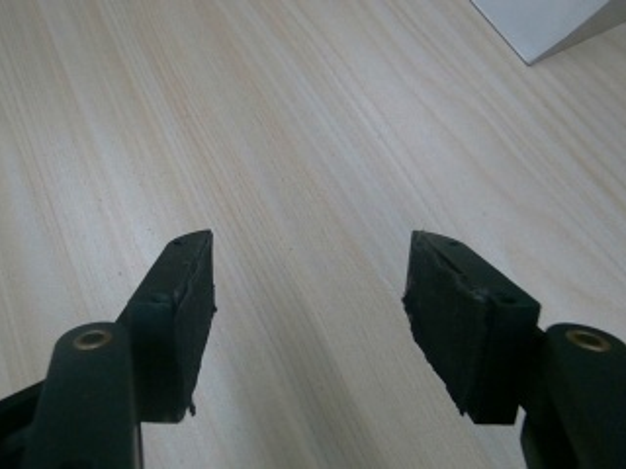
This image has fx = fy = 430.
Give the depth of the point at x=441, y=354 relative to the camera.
Approximately 3.4 inches.
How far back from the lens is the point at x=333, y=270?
Approximately 6.8 inches.
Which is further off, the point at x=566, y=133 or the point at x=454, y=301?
The point at x=566, y=133.
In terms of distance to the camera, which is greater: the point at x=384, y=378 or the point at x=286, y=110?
The point at x=286, y=110.
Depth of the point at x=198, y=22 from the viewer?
Approximately 8.2 inches.
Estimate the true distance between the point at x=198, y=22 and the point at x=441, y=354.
Approximately 7.7 inches.
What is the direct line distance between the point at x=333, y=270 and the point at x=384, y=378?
Approximately 1.7 inches.
